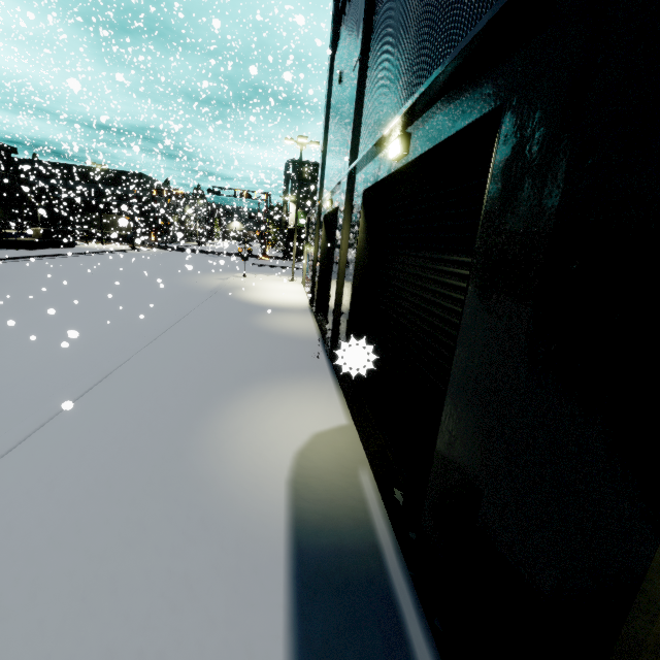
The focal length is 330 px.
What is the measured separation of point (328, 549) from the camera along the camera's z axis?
3541 millimetres

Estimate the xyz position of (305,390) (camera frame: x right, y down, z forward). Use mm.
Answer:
(-534, 1330, 7273)

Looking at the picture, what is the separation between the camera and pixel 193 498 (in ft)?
13.2

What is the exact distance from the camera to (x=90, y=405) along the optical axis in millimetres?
5820

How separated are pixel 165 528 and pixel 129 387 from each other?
12.8ft

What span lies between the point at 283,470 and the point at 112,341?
788cm

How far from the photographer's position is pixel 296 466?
477cm

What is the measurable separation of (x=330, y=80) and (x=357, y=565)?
684 inches

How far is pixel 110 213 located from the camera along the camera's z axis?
174ft

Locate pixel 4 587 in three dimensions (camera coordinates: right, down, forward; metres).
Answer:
(-2.83, 2.24, 2.87)

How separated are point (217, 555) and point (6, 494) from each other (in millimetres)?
2676

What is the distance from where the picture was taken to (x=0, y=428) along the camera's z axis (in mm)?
5387

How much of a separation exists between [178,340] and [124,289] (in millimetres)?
10685

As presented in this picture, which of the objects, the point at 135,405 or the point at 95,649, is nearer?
the point at 95,649

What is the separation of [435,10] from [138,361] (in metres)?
8.42

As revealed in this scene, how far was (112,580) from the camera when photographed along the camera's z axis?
301 centimetres

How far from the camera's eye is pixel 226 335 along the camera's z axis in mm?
10578

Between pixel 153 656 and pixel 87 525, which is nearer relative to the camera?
pixel 153 656

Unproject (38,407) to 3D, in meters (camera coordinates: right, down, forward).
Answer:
(-5.23, 1.40, 5.92)

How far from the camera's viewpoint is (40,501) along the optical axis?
3764 millimetres

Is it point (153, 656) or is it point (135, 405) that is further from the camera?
point (135, 405)

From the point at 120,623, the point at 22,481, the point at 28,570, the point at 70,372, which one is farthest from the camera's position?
the point at 70,372

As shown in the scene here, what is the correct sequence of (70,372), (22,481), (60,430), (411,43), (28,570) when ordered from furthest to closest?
(70,372), (60,430), (411,43), (22,481), (28,570)
